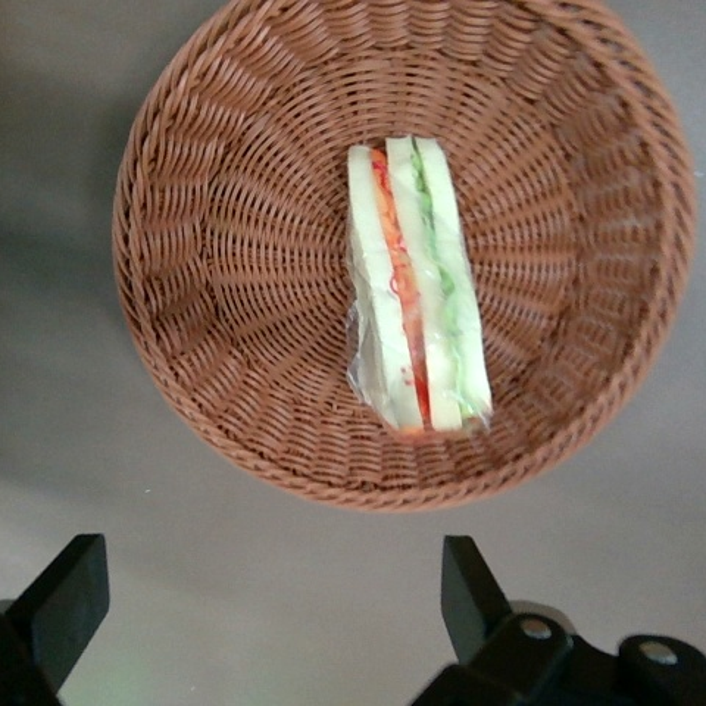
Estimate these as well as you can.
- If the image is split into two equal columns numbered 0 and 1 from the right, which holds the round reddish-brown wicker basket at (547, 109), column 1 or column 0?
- column 0
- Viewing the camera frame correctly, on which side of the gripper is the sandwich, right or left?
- right
